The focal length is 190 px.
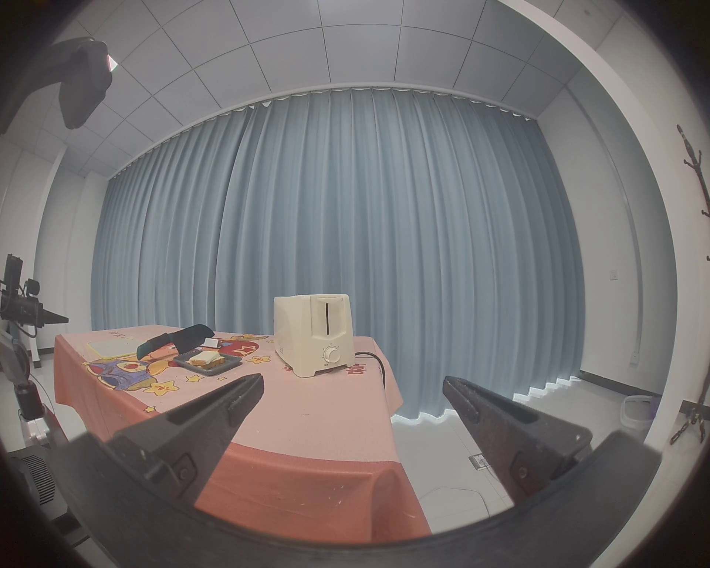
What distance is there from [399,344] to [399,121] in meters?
1.777

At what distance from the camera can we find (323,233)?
1259mm

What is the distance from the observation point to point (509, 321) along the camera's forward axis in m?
1.182

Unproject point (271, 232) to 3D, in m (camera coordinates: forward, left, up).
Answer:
(1.284, 0.582, 0.374)

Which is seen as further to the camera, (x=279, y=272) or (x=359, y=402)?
(x=279, y=272)

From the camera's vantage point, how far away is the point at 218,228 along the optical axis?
4.286 feet

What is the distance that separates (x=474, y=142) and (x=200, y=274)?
2549mm

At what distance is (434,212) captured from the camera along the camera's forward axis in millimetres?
1266

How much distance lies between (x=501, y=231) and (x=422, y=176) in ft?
2.440

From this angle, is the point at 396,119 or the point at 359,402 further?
the point at 396,119

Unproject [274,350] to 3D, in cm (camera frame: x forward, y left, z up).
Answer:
(52.9, 23.1, -19.4)

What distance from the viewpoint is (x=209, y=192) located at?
134.0cm

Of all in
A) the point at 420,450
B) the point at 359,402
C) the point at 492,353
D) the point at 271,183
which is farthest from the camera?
the point at 271,183

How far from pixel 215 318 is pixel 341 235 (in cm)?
110.0

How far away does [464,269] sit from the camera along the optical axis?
4.042 feet

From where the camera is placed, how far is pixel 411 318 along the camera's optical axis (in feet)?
4.021

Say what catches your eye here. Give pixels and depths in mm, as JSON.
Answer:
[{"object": "toaster", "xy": [314, 335], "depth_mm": 364}]

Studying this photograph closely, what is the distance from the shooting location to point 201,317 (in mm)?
1272
